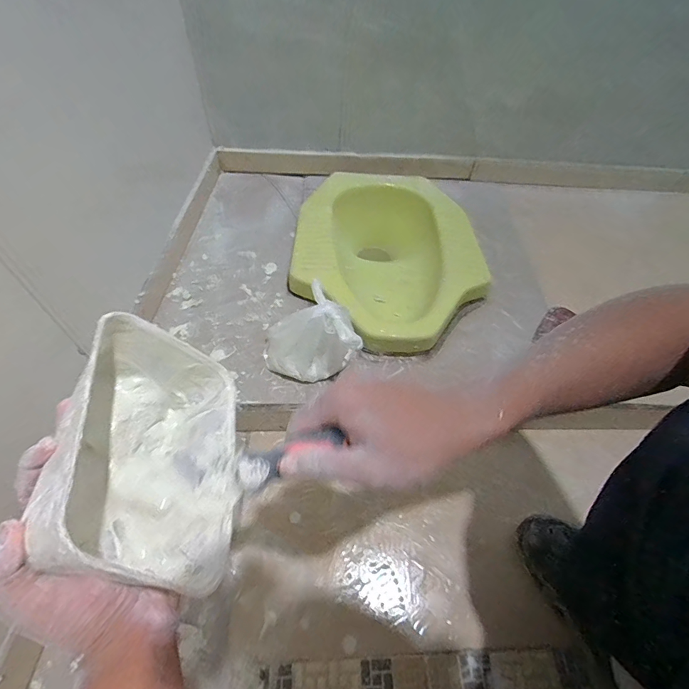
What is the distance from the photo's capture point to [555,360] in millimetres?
298

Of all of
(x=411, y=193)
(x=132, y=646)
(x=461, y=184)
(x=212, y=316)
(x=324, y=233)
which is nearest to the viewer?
(x=132, y=646)

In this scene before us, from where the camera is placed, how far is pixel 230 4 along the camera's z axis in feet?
2.426

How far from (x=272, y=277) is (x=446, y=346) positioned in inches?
13.81

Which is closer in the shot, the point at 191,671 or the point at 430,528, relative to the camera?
the point at 191,671

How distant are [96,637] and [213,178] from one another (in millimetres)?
889

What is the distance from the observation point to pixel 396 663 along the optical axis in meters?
0.515

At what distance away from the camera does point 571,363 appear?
0.299m

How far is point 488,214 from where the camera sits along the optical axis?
996 millimetres

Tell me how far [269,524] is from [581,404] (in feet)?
1.500

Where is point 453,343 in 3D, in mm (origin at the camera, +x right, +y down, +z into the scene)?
(191, -2, 701)

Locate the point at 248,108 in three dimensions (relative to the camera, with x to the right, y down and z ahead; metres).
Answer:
(-0.213, -0.522, 0.886)

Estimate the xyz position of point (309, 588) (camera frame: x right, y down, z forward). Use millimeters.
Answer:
(-49, 338, 554)

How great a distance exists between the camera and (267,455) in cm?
29.6

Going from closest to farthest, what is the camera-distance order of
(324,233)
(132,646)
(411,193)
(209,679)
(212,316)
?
(132,646)
(209,679)
(212,316)
(324,233)
(411,193)

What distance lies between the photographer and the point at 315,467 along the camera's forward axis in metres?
0.270

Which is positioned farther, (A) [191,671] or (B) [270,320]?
(B) [270,320]

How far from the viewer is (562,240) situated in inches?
37.10

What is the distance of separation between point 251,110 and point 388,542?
904mm

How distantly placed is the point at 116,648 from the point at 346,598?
374 millimetres

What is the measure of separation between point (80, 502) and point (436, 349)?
0.544 m

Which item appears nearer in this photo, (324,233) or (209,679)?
(209,679)

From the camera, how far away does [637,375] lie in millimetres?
312
